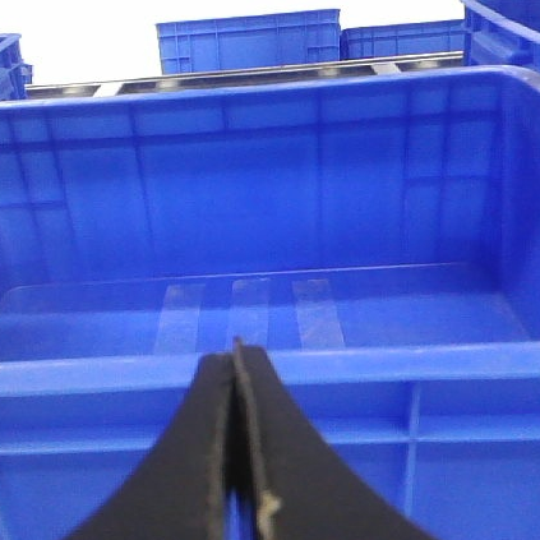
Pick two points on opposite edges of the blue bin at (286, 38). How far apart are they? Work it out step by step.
Real size ≈ 42.5 cm
Opposite edges: (160, 49), (338, 34)
Size in the image = sqrt((338 - 160)^2 + (49 - 34)^2) = 179 px
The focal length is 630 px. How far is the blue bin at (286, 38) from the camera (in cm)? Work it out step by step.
Depth = focal length * real size / size in the image = 630 * 42.5 / 179 = 149.6 cm
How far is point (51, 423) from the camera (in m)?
0.200
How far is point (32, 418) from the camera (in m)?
0.200
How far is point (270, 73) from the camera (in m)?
1.147
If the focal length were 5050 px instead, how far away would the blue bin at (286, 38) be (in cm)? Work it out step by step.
Depth = focal length * real size / size in the image = 5050 * 42.5 / 179 = 1199.0 cm
